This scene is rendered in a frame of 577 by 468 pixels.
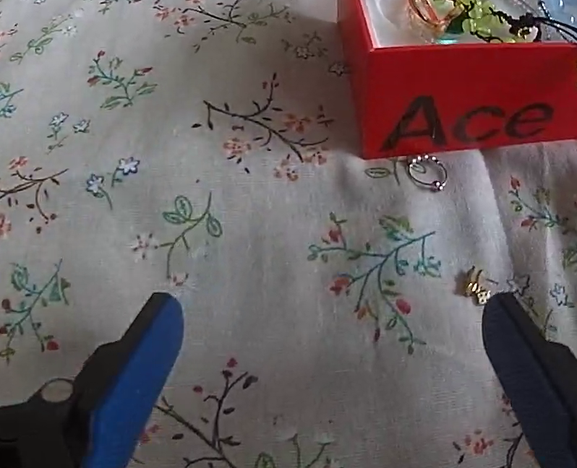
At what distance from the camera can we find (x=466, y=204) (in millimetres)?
159

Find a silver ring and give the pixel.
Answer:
(426, 171)

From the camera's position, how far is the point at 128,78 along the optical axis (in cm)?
19.6

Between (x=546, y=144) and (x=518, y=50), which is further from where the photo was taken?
(x=546, y=144)

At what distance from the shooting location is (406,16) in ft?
0.529

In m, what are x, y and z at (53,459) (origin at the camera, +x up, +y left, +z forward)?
(-0.038, 0.039, 0.059)

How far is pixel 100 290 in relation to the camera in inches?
5.77

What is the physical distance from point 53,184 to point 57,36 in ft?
0.366

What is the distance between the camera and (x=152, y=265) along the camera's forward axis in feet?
0.500

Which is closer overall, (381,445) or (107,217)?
(381,445)

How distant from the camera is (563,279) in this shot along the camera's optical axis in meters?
0.141

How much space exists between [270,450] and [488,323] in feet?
0.233

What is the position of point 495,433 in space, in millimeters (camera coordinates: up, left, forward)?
(-64, -62, 117)

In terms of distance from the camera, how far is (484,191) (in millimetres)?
161

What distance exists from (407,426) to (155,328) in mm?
77

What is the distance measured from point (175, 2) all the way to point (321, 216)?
158 millimetres

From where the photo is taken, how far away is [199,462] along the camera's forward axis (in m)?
0.119

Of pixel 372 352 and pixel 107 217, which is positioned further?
pixel 107 217

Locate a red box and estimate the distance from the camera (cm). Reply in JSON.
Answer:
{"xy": [536, 96], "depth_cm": 14.0}
